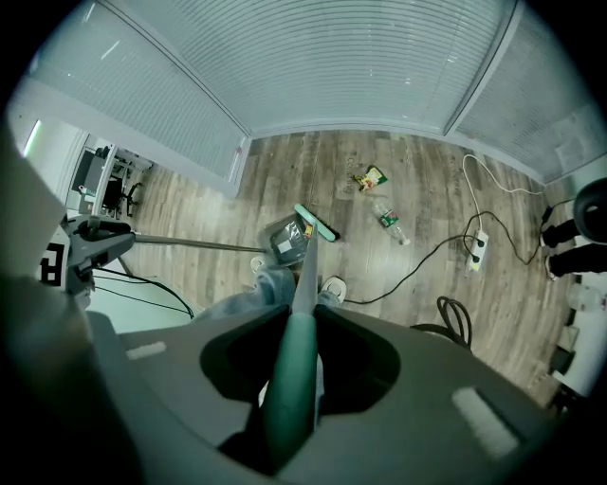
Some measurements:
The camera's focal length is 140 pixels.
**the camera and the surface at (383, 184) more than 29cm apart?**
yep

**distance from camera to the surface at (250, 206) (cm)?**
roughly 82.4cm

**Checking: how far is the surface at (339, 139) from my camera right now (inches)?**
roughly 27.9in

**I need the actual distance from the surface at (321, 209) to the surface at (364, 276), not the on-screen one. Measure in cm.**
roughly 37.8cm

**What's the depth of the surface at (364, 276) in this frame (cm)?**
roughly 61.5cm

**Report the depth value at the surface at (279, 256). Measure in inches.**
roughly 28.9in

